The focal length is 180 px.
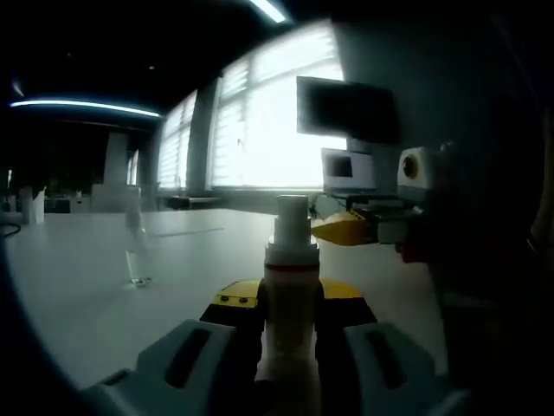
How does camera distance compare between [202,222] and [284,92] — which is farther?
[284,92]

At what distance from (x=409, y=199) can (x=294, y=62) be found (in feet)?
6.56

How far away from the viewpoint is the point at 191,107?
2.69 metres

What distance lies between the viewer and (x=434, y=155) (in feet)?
0.47

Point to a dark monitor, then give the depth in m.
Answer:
(346, 108), 0.878 m

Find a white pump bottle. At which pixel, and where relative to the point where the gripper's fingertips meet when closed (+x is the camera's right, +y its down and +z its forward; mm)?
[290,286], offset (6, -8, -37)

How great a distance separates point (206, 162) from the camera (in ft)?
7.37

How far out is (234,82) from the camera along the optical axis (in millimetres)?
2083

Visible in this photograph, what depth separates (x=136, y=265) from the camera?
0.21 m

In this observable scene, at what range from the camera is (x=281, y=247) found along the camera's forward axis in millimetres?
90

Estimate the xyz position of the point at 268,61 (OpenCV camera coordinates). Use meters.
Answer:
(-0.182, -1.703, 1.744)

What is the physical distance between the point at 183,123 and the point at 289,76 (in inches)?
91.32

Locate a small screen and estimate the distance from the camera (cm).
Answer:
[349, 169], 95.9 cm

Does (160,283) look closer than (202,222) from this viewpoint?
Yes

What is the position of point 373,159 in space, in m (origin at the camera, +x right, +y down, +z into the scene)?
(0.555, -0.266, 1.023)

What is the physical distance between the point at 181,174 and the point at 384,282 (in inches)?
127.40

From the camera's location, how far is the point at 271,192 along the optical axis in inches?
64.97

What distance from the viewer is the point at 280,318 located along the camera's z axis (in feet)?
0.28

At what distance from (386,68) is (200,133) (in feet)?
8.09
